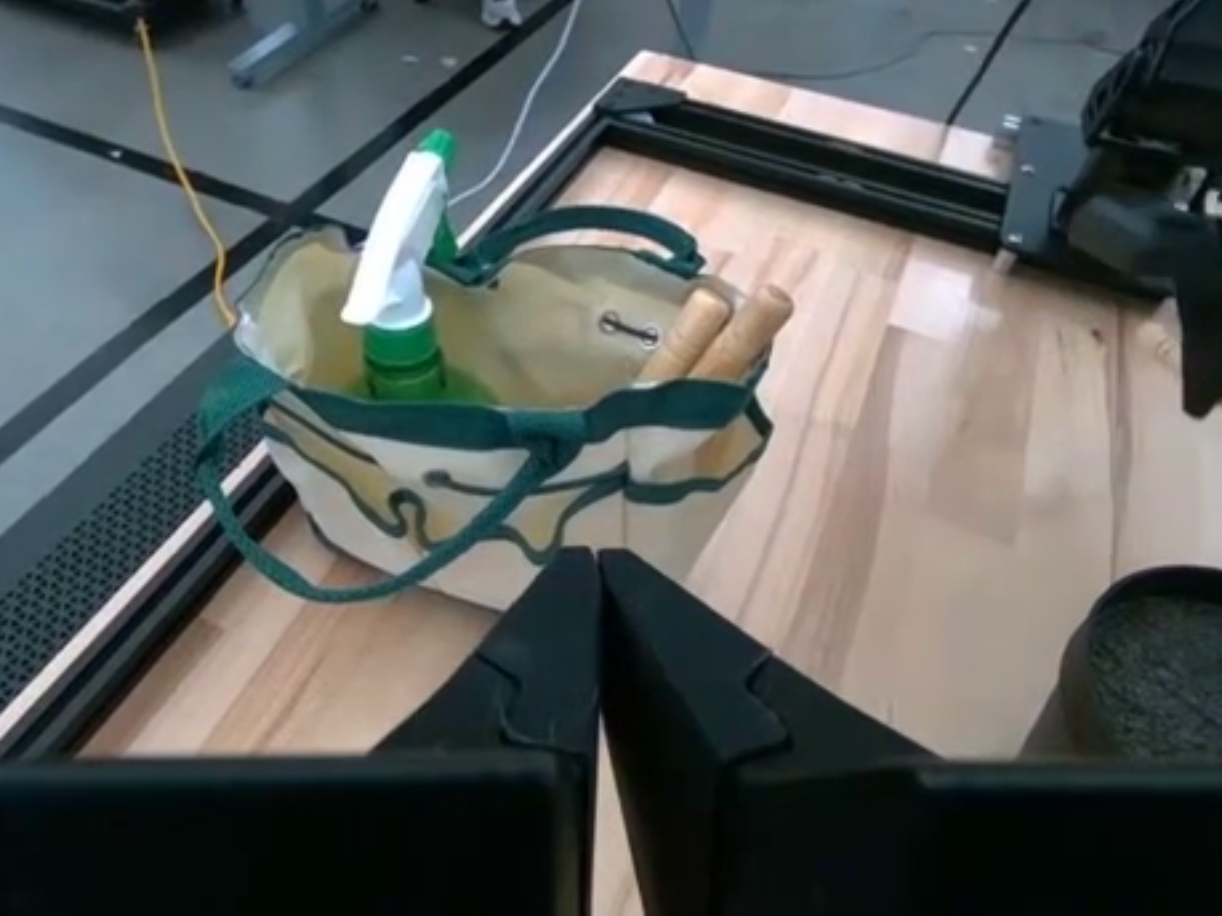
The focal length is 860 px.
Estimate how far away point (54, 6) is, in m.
2.721
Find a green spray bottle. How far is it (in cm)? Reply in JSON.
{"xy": [411, 374], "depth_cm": 35.6}
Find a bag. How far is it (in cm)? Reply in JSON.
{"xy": [445, 488], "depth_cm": 31.0}
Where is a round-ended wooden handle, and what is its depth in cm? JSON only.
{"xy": [706, 312], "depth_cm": 33.6}
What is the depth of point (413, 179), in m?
0.336
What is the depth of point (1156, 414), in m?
0.511
